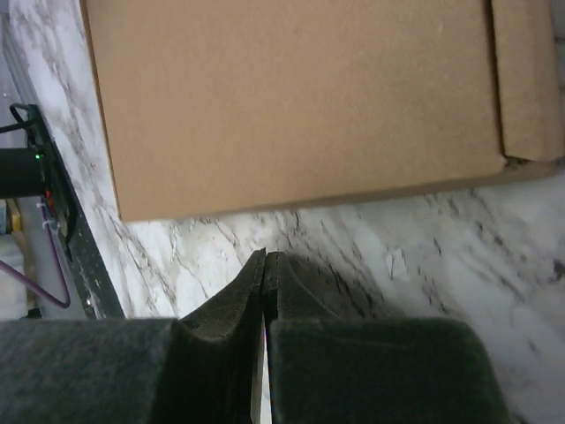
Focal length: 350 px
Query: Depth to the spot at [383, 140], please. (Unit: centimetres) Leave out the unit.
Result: 8.1
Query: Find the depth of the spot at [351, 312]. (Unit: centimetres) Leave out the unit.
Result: 13.0
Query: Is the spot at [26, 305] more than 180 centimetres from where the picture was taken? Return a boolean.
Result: False
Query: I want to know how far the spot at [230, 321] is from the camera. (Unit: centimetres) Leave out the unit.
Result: 7.5
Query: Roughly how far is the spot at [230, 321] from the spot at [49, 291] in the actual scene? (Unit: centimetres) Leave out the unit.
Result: 68.6
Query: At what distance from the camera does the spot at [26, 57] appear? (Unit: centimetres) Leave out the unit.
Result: 47.0
